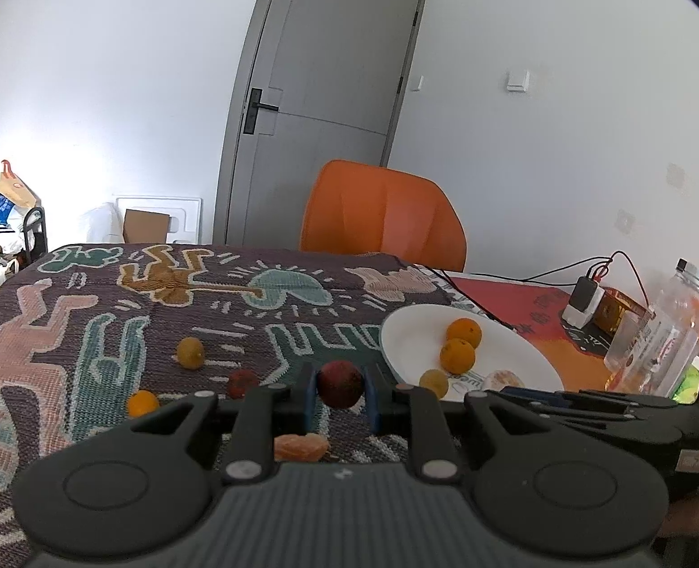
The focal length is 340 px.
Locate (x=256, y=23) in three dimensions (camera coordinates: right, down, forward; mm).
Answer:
(-441, -1267, 1206)

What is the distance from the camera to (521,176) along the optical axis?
982 mm

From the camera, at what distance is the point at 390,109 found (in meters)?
1.67

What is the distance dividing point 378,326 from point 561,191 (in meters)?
0.82

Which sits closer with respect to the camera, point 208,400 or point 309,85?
point 208,400

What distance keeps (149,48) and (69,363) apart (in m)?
1.65

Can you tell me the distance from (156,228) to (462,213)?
1.42m

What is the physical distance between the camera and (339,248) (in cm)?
80.4

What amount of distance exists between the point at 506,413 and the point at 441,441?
0.03m

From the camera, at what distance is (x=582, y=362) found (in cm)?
44.3

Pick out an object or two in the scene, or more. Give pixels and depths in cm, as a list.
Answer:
- round dark-red fruit [340,383]: 12.8 cm

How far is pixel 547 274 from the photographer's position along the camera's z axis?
899 millimetres

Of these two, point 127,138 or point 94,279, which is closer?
point 94,279

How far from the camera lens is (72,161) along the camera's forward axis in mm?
1159

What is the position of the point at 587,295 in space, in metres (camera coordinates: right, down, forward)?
(0.497, 0.020, 0.568)

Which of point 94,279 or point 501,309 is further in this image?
point 501,309

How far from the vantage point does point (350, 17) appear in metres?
1.34

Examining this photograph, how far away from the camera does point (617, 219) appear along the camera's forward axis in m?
0.67
